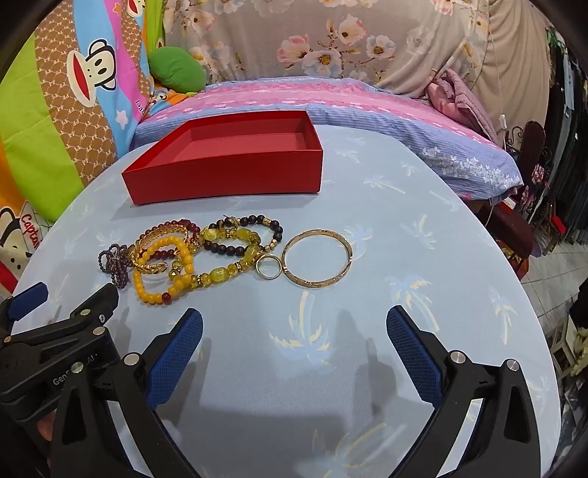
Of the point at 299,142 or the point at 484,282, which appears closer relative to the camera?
the point at 484,282

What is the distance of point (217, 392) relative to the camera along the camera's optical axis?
0.355ft

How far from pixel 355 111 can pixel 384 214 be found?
409 mm

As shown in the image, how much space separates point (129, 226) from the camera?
21.5 cm

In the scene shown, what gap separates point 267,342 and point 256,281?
4.9 cm

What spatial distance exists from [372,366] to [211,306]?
11.5 cm

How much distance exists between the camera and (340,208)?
23.0cm

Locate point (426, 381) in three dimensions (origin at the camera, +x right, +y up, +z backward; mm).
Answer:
(50, -51, -65)

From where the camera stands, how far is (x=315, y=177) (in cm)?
23.2

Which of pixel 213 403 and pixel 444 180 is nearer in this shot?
pixel 213 403

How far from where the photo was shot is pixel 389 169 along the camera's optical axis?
30.4cm

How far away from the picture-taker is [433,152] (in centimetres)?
48.4

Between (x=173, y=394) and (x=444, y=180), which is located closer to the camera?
(x=173, y=394)

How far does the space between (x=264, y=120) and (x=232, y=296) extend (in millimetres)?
364

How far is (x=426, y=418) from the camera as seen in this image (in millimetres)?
90

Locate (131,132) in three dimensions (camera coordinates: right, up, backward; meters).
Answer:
(-0.454, 0.318, -0.452)

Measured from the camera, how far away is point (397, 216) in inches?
8.78

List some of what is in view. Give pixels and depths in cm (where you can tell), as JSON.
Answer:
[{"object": "pale blue table", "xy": [422, 221], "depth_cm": 21.9}, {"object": "red box", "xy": [228, 173], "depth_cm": 22.3}, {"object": "small ring", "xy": [269, 269]}]
